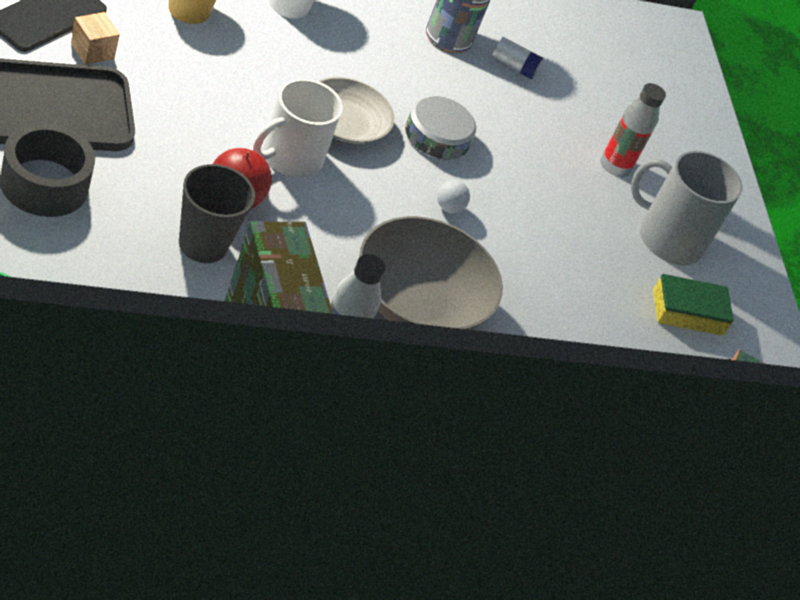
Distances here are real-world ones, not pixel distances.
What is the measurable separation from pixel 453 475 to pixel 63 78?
88.5 centimetres

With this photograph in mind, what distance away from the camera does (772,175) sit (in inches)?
143.58

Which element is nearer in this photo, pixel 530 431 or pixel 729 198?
pixel 530 431

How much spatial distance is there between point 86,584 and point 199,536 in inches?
4.54

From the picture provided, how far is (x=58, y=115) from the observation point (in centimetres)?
196.7

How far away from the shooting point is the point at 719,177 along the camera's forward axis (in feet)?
6.88

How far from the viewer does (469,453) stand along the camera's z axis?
1.33 meters

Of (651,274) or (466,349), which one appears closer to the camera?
(466,349)

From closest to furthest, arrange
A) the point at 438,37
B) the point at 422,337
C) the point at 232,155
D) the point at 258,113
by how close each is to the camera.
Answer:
1. the point at 422,337
2. the point at 232,155
3. the point at 258,113
4. the point at 438,37

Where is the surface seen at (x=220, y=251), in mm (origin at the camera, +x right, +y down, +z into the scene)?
(-197, -53, 1875)

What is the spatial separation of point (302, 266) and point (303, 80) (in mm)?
562

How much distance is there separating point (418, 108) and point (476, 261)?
25.0cm

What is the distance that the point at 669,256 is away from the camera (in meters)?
2.10

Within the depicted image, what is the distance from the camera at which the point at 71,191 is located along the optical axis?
1.85m

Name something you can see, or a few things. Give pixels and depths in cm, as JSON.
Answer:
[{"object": "cube", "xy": [95, 38], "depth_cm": 201.5}]

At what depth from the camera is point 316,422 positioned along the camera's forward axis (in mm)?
1282

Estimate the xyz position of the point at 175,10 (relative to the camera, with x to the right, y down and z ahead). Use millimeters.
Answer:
(-281, -362, 2133)

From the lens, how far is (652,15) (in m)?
2.44
